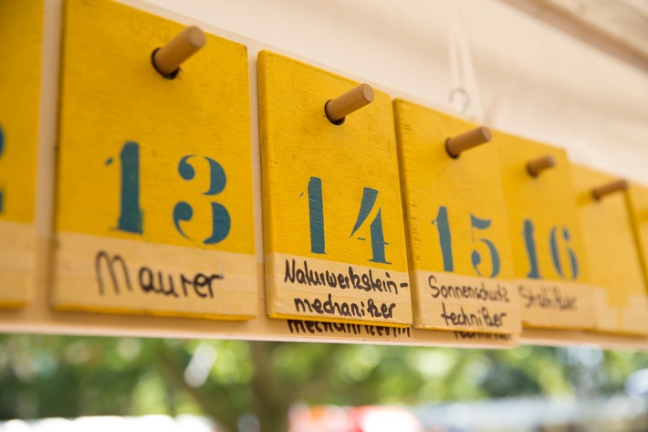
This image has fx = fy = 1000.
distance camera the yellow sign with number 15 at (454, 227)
59.6 centimeters
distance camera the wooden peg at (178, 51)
47.6 centimeters
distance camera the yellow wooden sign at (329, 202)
53.4 centimeters
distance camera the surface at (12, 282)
42.6 centimeters
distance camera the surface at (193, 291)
46.9 centimeters
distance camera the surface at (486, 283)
59.5 centimeters
